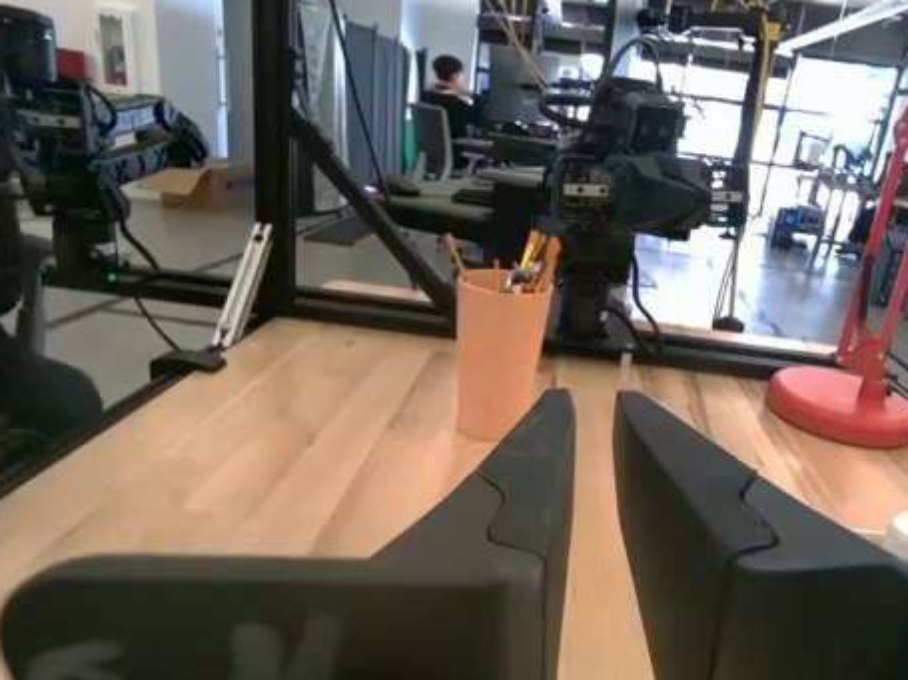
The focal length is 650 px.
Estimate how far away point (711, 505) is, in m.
0.068
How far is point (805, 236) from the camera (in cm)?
523.8
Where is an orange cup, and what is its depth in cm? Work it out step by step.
Position in the image: (499, 318)
Endpoints: (457, 354), (539, 354)
Apparent size = 539 − 457 = 82 px
Physical size ≈ 6.6 cm
Depth = focal length × physical size ÷ apparent size = 650 × 6.6 ÷ 82 = 52.3 cm
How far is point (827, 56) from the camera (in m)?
4.904
